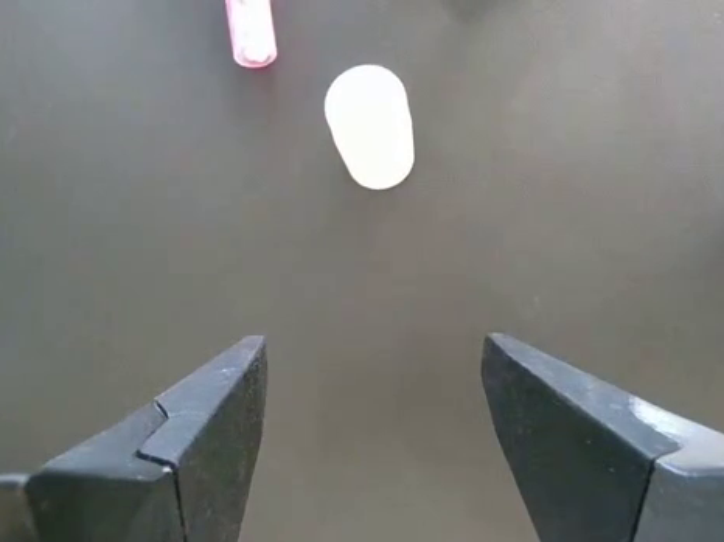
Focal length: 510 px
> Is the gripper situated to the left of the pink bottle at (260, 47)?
No
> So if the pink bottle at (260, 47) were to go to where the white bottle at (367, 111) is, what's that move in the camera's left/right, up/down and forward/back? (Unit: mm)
Right 51 millimeters; down 55 millimeters; back 65 millimeters
